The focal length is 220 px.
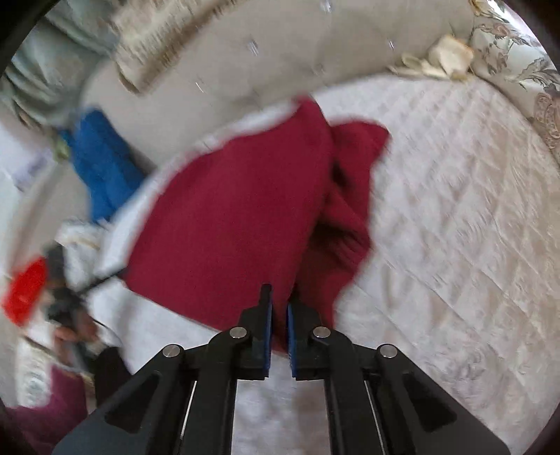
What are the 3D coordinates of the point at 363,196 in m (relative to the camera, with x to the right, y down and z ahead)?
(0.067, -0.031, 0.163)

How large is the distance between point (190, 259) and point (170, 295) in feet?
0.163

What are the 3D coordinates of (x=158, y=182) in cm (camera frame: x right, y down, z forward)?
(-37.2, -15.9, 56.1)

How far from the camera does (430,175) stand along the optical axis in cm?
14.5

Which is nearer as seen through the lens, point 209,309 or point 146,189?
point 209,309

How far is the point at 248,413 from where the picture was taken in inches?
4.97

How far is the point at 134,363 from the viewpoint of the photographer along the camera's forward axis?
8.69 inches

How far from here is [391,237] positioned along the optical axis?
142 millimetres

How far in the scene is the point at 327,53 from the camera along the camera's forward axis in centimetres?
27.2

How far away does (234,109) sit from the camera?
417 mm

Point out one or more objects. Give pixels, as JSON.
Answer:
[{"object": "floral cushion", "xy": [517, 70]}]

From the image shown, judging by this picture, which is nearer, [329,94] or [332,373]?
[332,373]

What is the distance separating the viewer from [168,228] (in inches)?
10.81

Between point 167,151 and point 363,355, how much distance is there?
2.407ft

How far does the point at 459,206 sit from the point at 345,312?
11.7cm

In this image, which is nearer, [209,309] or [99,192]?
[209,309]

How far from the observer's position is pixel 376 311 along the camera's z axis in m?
0.123

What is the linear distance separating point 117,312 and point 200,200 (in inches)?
12.46
